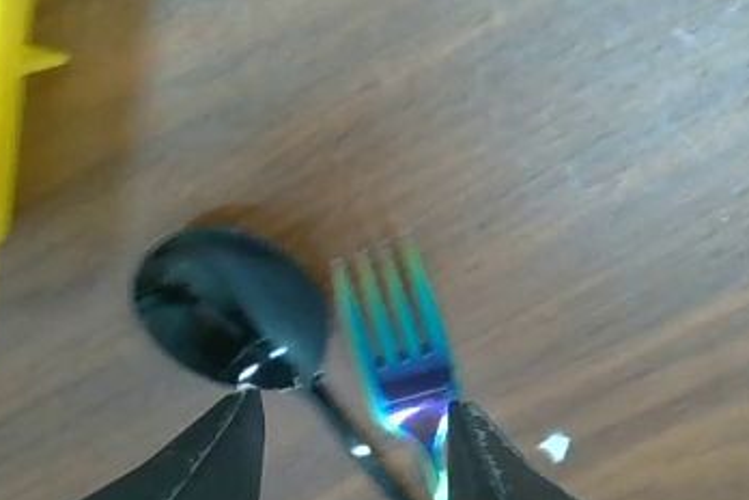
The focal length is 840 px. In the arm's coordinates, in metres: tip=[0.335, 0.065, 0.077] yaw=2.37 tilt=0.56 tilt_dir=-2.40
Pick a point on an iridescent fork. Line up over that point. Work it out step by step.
Iridescent fork: pixel (388, 302)
Spot straight below the gripper: (353, 304)
Offset right in the image ≈ 0.009 m
Offset up in the image ≈ 0.001 m
Image right, in the arm's axes = (cos(yaw), sin(yaw)) = (cos(2.37), sin(2.37)) = (-0.717, 0.697)
Image up, in the arm's axes = (-sin(yaw), cos(yaw)) = (-0.697, -0.717)
Move = offset right × image right + offset up × image up = 0.009 × (-0.717, 0.697) + 0.001 × (-0.697, -0.717) = (-0.007, 0.006) m
Target = tip + move = (0.335, 0.065) + (-0.007, 0.006) = (0.328, 0.071) m
Length of the move = √((-0.007)² + 0.006²) = 0.009 m
Lined up before moving (within 0.02 m)? 0.009 < 0.02, so yes
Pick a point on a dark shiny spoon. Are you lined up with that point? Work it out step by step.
Dark shiny spoon: pixel (235, 311)
Spot straight below the gripper: (353, 304)
Offset right in the image ≈ -0.027 m
Offset up in the image ≈ 0.005 m
Image right, in the arm's axes = (cos(yaw), sin(yaw)) = (cos(2.37), sin(2.37)) = (-0.717, 0.697)
Image up, in the arm's axes = (-sin(yaw), cos(yaw)) = (-0.697, -0.717)
Move = offset right × image right + offset up × image up = -0.027 × (-0.717, 0.697) + 0.005 × (-0.697, -0.717) = (0.016, -0.022) m
Target = tip + move = (0.335, 0.065) + (0.016, -0.022) = (0.351, 0.043) m
Length of the move = √(0.016² + (-0.022)²) = 0.027 m
Lined up (within 0.02 m)? 0.027 ≥ 0.02, so no
